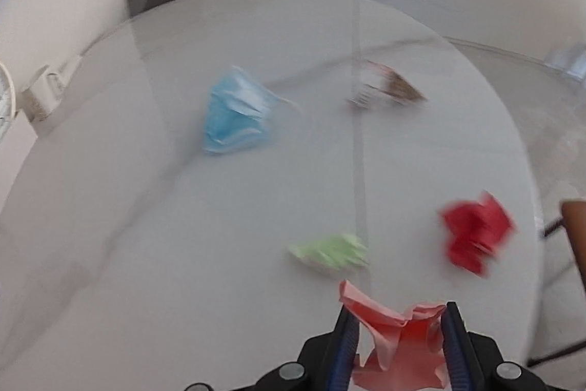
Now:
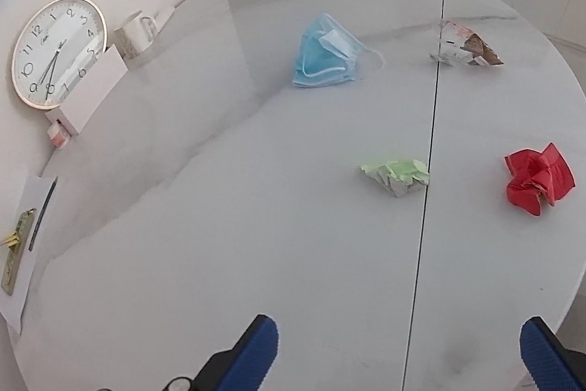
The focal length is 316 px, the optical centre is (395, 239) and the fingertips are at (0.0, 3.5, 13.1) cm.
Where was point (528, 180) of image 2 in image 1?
[469, 240]
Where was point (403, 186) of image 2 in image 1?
[340, 270]
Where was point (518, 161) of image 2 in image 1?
[457, 220]
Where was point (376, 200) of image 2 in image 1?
[312, 286]
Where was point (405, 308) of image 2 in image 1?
out of view
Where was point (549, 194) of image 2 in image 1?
[491, 250]
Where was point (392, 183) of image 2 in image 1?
[328, 269]
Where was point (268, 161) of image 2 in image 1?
[192, 253]
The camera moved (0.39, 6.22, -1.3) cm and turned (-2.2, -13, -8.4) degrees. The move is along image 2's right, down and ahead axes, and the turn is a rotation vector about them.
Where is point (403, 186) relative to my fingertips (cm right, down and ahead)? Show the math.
In image 1: (340, 270)
Lens distortion: small
With the camera's turn undone = (340, 270) rotated by (2.2, 13, 8.4) degrees = (409, 254)
Disparity in y = 254 − 186 = 68 px
Pixels from centre = 254 − 239 = 15 px
Depth = (focal length × move down − pixels from centre × move ahead) ÷ disparity = (316 × 6.22 − 15 × (-1.3)) ÷ 68 = (1965.52 − (-19.5)) ÷ 68 = 1985.02 ÷ 68 = 29.2 cm
Right of the camera = (x − centre x) × depth ÷ focal length = (403 − 395) × 29.2 ÷ 316 = 0.7 cm
Down from the camera = (y − centre y) × depth ÷ focal length = (186 − 239) × 29.2 ÷ 316 = -4.9 cm
From the fingertips = (right, down, depth) − fingertips = (0.7, -4.9, 29.2) − (0.0, 3.5, 13.1) = (0.7, -8.4, 16.1) cm
Would closing now pinch that exact spot? no
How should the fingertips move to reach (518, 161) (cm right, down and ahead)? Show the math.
In image 1: (457, 220)
Lens distortion: too large to triangulate
Estimated depth ≈ 31.2 cm
Right of the camera ≈ 13.2 cm
Down from the camera ≈ -8.3 cm
From the fingertips = (right, down, depth) − fingertips = (13.2, -8.3, 31.2) − (0.0, 3.5, 13.1) = (13.2, -11.8, 18.1) cm
Would closing now pinch that exact spot? no
